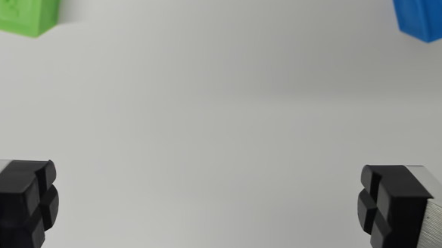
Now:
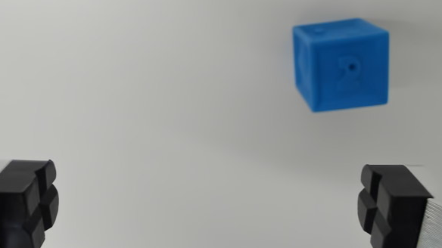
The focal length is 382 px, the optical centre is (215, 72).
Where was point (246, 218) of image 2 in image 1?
[376, 144]
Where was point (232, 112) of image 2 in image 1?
[352, 62]
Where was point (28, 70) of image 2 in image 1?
[196, 65]
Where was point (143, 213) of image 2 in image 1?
[295, 156]
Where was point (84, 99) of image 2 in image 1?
[239, 78]
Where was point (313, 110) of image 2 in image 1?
[427, 41]
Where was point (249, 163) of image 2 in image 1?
[372, 99]
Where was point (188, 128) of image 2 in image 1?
[320, 83]
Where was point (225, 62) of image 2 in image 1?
[341, 24]
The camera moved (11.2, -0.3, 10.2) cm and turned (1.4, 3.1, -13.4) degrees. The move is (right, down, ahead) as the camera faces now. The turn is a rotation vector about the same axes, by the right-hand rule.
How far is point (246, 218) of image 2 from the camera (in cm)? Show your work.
Match in image 1: (376, 144)
Lens distortion: small
Corrected for the turn = (376, 144) rotated by (-1.4, -3.1, 13.4) degrees = (332, 185)
Shift in x = 332 − 246 = 86 px
Pixels from centre = 332 − 215 = 117 px
Depth = (focal length × move right − pixels from centre × move ahead) / shift = (382 × 11.2 − 117 × 10.2) / 86 = (4278.4 − 1193.4) / 86 = 3085 / 86 = 35.9 cm
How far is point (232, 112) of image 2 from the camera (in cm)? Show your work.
Match in image 1: (352, 62)
Lens distortion: small
Corrected for the turn = (352, 62) rotated by (-1.4, -3.1, 13.4) degrees = (327, 100)
Shift in x = 327 − 232 = 95 px
Pixels from centre = 327 − 215 = 112 px
Depth = (focal length × move right − pixels from centre × move ahead) / shift = (382 × 11.2 − 112 × 10.2) / 95 = (4278.4 − 1142.4) / 95 = 3136 / 95 = 33.0 cm
